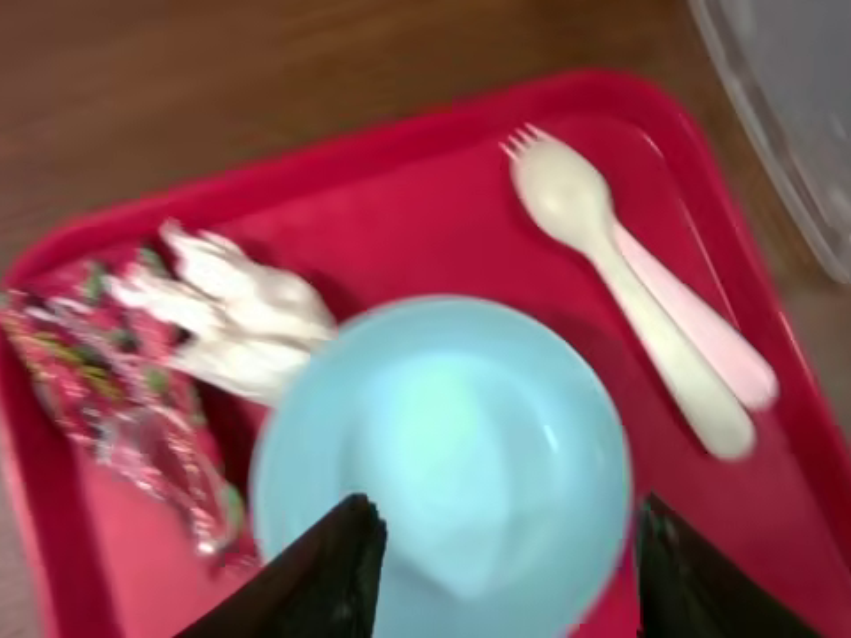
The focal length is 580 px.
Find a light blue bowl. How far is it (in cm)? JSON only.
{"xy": [447, 415], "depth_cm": 23.1}
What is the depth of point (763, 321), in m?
0.245
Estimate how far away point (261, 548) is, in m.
0.189
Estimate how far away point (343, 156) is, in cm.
24.5
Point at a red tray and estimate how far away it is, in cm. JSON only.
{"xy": [385, 211], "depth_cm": 25.2}
